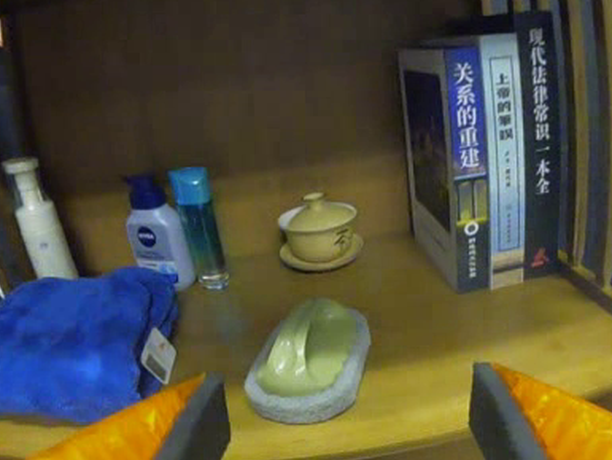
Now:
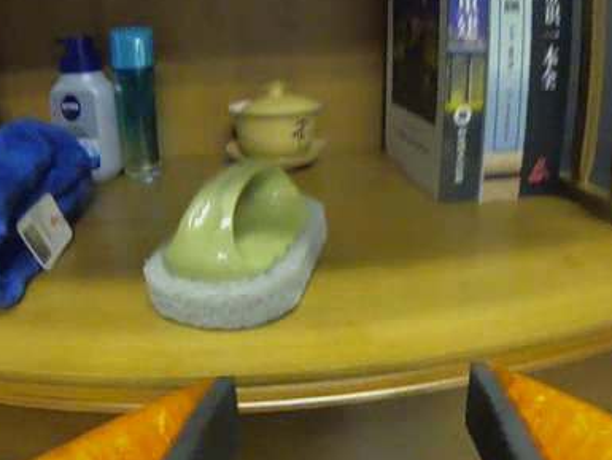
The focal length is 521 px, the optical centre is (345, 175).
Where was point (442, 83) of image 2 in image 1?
[453, 203]
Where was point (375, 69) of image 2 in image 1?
[398, 166]
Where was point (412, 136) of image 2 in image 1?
[433, 233]
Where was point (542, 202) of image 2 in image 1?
[544, 284]
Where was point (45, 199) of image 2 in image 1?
[153, 332]
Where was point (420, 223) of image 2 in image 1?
[441, 319]
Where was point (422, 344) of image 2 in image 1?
[447, 422]
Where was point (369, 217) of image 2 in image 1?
[401, 317]
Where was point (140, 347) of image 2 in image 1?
[254, 442]
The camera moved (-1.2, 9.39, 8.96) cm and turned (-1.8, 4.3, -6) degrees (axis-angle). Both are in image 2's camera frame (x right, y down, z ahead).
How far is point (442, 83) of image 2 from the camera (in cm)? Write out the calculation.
Same point in image 1: (453, 203)
Lens distortion: too large to triangulate
Estimated depth ~ 35.9 cm
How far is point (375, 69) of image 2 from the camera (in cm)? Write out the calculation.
Same point in image 1: (398, 166)
Lens distortion: too large to triangulate
Estimated depth ~ 52.1 cm
